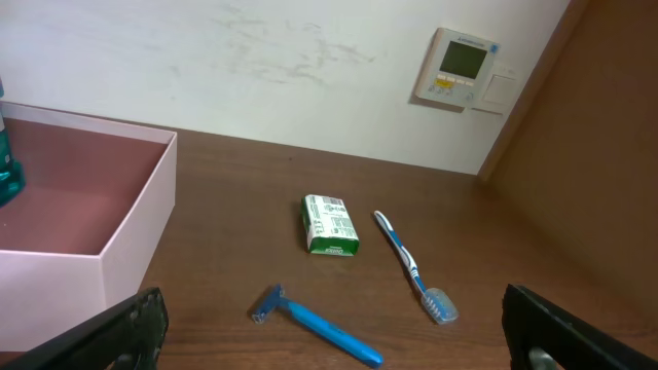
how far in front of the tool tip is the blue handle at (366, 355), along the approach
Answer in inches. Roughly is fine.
5 inches.

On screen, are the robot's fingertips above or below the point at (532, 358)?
In the frame, the robot's fingertips are above the point at (532, 358).

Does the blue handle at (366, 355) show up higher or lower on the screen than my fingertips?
In the picture, the blue handle at (366, 355) appears lower than the fingertips.

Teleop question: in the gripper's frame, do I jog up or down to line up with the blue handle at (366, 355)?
Go down.

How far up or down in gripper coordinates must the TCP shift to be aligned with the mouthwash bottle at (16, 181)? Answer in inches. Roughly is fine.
Go 3 inches down.

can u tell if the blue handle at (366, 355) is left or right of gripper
That's right.

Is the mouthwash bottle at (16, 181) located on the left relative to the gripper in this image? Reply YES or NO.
YES

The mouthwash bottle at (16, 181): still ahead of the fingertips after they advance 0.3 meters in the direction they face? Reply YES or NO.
NO

